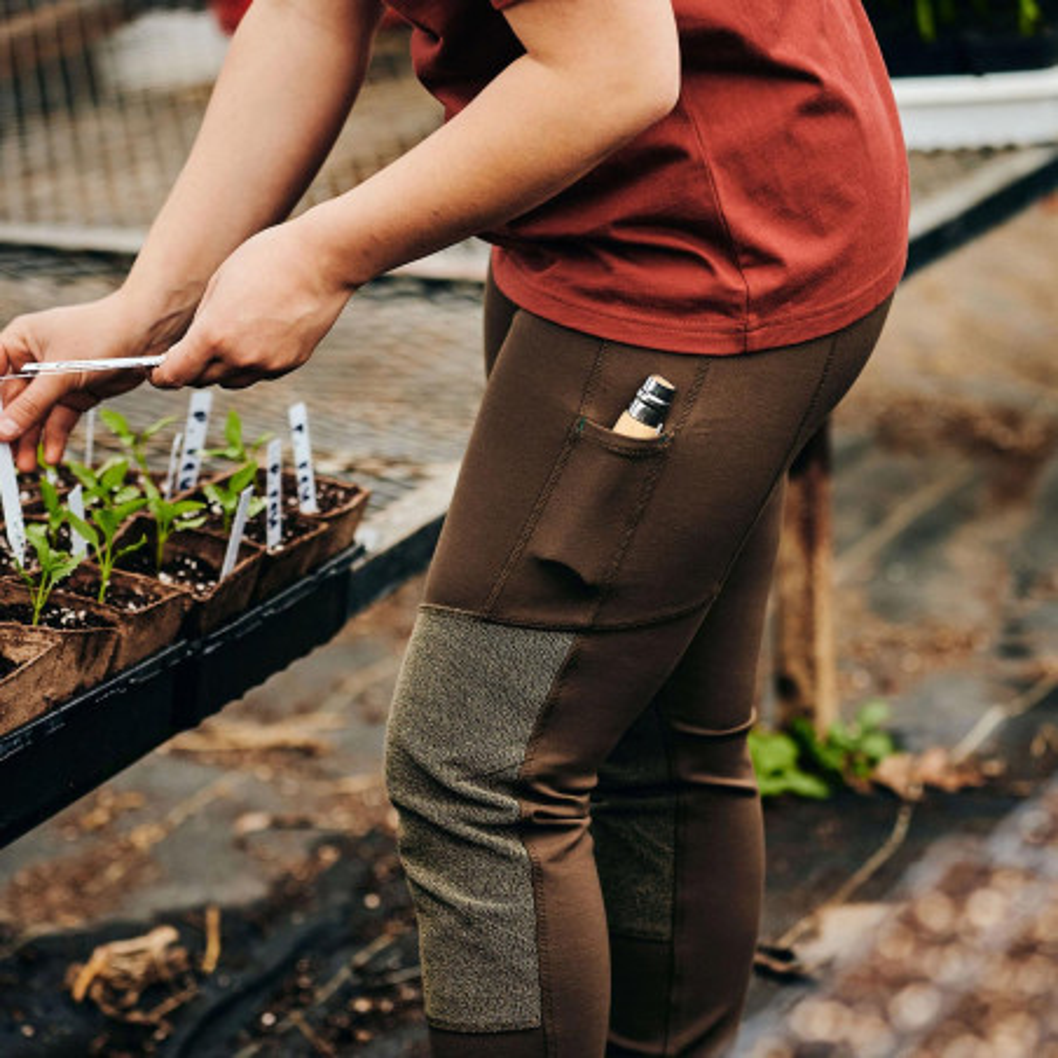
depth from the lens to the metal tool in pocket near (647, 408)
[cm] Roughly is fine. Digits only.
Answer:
154
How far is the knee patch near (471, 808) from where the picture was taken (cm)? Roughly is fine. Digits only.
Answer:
163
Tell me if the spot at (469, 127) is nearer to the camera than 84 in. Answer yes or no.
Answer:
Yes
